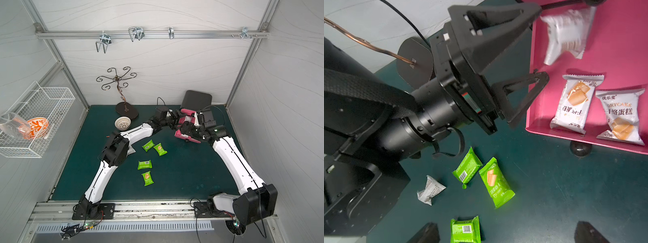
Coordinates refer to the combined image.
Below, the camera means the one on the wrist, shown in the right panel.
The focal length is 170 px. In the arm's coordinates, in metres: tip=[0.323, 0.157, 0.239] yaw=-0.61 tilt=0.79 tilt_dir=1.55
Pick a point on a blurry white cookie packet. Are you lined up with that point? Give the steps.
Blurry white cookie packet: pixel (564, 33)
Where the gripper would land if lowered straight down: (568, 192)
Offset right in the picture ≈ 0.026 m (measured parallel to the ground, though from here the point appears left of the landing spot)
Offset up in the picture ≈ 0.184 m
Picture right, in the arm's axes = (cos(yaw), sin(yaw)) = (cos(-0.61), sin(-0.61)) = (0.820, -0.573)
Picture up, in the arm's axes = (-sin(yaw), cos(yaw)) = (0.573, 0.820)
Move = offset right × picture right + offset up × picture up = 0.026 × (0.820, -0.573) + 0.184 × (0.573, 0.820) = (0.127, 0.136) m
Goal = tip + move = (0.323, 0.157) + (0.127, 0.136) = (0.450, 0.293) m
Distance to move = √(0.127² + 0.136²) = 0.186 m
Lined up (within 0.02 m)? 0.186 ≥ 0.02, so no
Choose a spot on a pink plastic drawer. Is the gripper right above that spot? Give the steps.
Pink plastic drawer: pixel (634, 45)
Where the gripper would land if lowered straight down: (568, 192)
Offset right in the picture ≈ 0.101 m
Offset up in the picture ≈ 0.179 m
Picture right, in the arm's axes = (cos(yaw), sin(yaw)) = (cos(-0.61), sin(-0.61)) = (0.820, -0.573)
Picture up, in the arm's axes = (-sin(yaw), cos(yaw)) = (0.573, 0.820)
Move = offset right × picture right + offset up × picture up = 0.101 × (0.820, -0.573) + 0.179 × (0.573, 0.820) = (0.185, 0.089) m
Goal = tip + move = (0.323, 0.157) + (0.185, 0.089) = (0.508, 0.246) m
Distance to move = √(0.185² + 0.089²) = 0.205 m
Lined up (within 0.02 m)? 0.205 ≥ 0.02, so no
